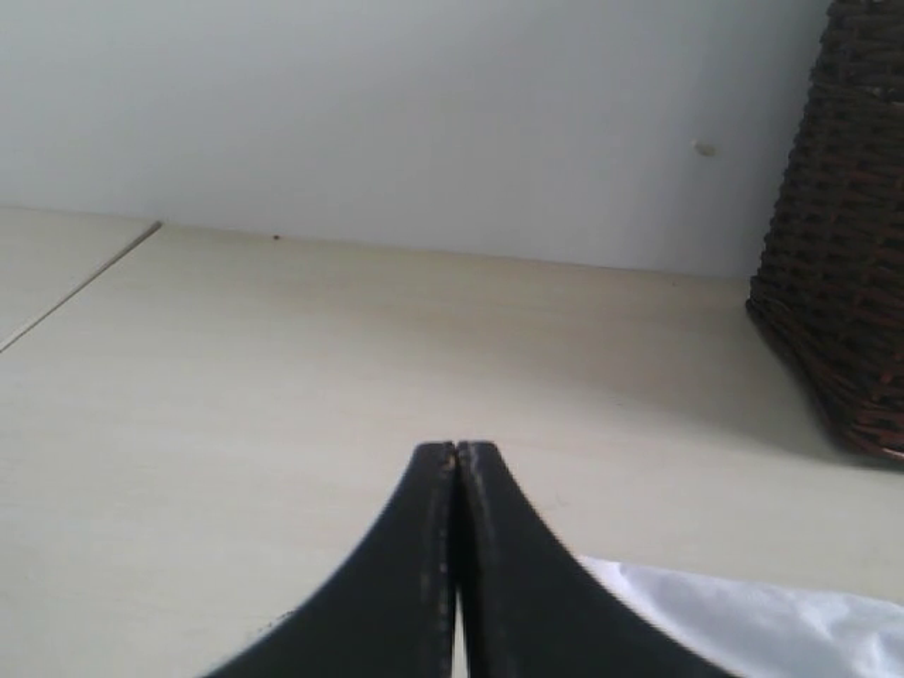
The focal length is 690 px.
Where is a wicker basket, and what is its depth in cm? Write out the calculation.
Location: (827, 290)
Edge pixels: (825, 31), (825, 420)
Size in the image = 420 − 31 = 389 px
Physical size ≈ 28.2 cm
Depth = focal length × physical size / size in the image = 690 × 28.2 / 389 = 50.0 cm
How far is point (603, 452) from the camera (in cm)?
44.5
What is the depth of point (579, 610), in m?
0.07
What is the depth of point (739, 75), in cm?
59.1
